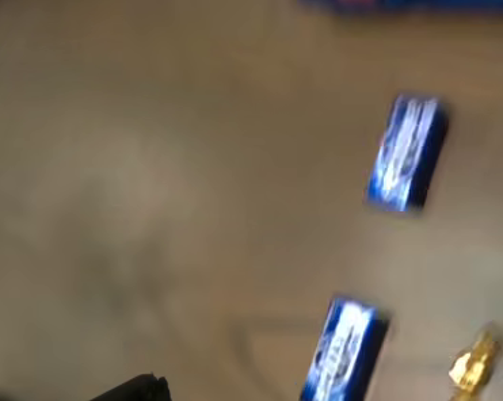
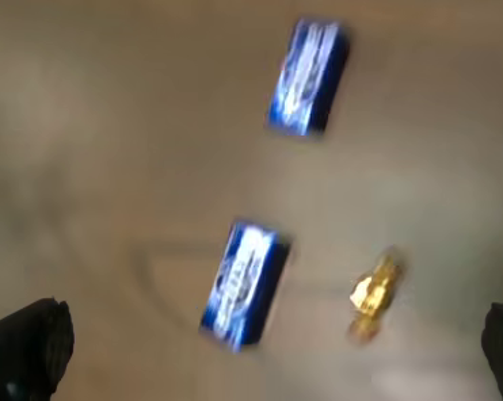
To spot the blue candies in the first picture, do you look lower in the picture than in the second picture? yes
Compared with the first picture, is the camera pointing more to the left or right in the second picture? right
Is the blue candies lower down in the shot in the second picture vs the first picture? no
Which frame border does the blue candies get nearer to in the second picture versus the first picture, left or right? left
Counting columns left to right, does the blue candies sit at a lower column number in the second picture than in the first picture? yes
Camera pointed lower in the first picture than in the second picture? no
